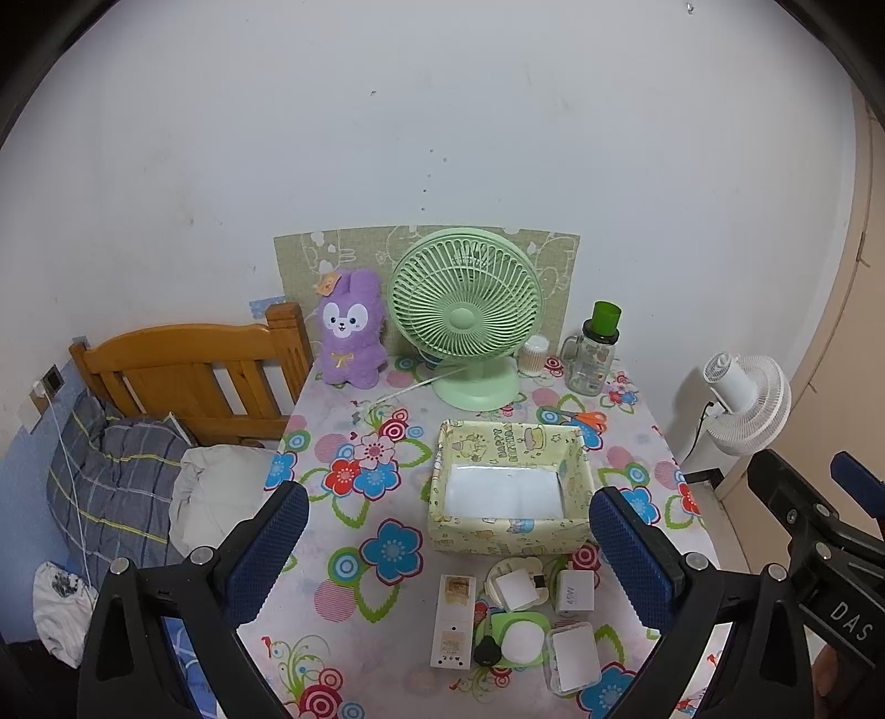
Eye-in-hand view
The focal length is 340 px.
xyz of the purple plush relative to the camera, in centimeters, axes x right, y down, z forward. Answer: (-17.4, -13.5, 60.0)
